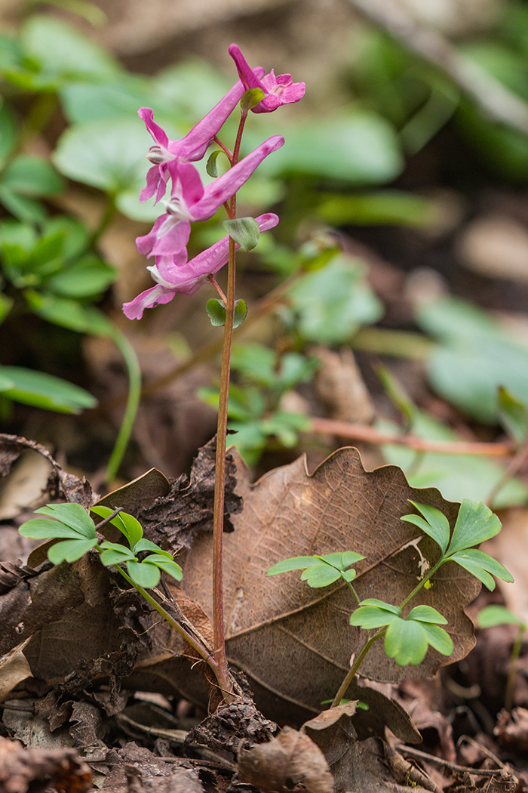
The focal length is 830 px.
Is the breadth of the dry brown oak leaf @ (x=304, y=616) smaller than 1.8 centimeters? Format: JSON
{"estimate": false}
how long the small green leaflet @ (x=320, y=567) in real life
(Unit: cm) Format: JSON
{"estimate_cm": 1.5}
In the real world, how long is the corydalis plant @ (x=213, y=258) in cm? Format: JSON
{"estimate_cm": 9.3}
What's the camera depth reading for the corydalis plant @ (x=213, y=258) in cm? Format: JSON
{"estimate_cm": 12.0}
